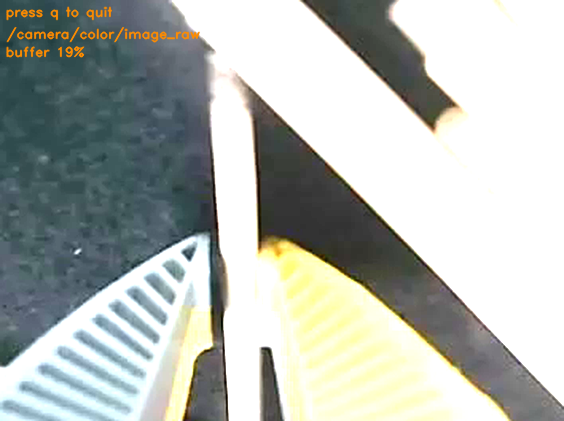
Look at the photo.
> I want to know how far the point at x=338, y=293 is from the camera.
Around 4.4 in
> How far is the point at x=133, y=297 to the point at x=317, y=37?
Around 1.9 in
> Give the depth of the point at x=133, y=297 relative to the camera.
Around 4.4 in
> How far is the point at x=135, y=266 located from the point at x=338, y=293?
Around 1.7 in
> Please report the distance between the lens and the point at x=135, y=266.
Around 5.3 in
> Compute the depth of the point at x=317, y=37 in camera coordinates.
Around 3.9 in
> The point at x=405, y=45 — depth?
Around 3.9 in
